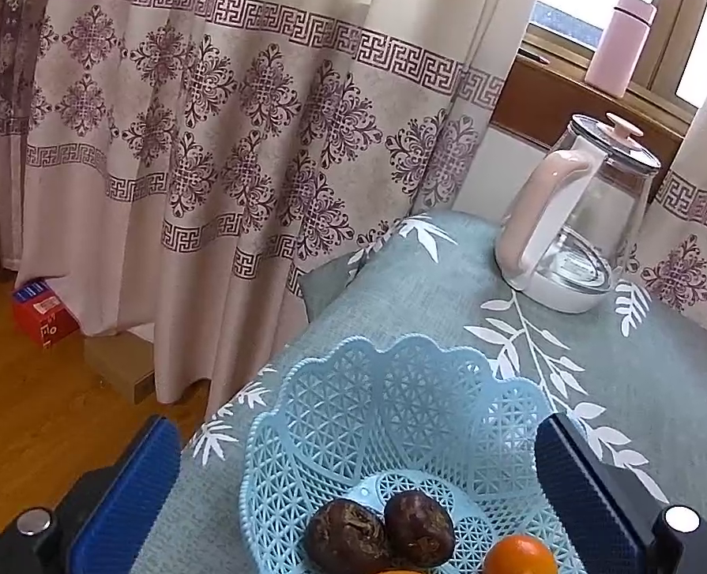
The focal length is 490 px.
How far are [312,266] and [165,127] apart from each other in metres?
0.43

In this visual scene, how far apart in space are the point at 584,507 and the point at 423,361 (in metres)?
0.20

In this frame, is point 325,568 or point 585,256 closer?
point 325,568

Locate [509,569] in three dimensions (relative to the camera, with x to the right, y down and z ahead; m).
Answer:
(0.079, 0.143, 0.207)

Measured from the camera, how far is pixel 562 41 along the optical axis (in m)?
0.72

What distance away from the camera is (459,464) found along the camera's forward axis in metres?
0.28

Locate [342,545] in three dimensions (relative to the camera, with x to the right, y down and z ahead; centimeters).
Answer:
(-0.5, 11.4, 19.4)

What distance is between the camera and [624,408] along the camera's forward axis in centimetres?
38.3

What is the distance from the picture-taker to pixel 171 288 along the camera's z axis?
0.89 meters

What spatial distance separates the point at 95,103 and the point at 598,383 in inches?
42.20

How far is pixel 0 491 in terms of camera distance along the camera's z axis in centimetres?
75.1

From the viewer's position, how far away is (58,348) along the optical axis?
1119 mm

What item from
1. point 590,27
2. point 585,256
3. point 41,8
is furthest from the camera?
point 41,8

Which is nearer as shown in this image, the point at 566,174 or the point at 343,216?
the point at 566,174

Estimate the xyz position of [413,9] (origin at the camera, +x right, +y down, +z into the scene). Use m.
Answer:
(0.082, -0.381, 0.588)

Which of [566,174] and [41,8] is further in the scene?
[41,8]

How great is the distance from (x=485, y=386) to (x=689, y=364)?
14.78 inches

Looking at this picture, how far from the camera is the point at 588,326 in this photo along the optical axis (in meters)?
0.49

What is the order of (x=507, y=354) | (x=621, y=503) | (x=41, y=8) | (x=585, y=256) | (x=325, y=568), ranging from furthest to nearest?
(x=41, y=8), (x=585, y=256), (x=507, y=354), (x=325, y=568), (x=621, y=503)

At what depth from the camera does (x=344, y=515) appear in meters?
0.20

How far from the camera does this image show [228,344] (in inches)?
36.26

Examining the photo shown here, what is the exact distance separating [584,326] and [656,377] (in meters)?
0.10

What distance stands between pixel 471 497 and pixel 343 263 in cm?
52.3
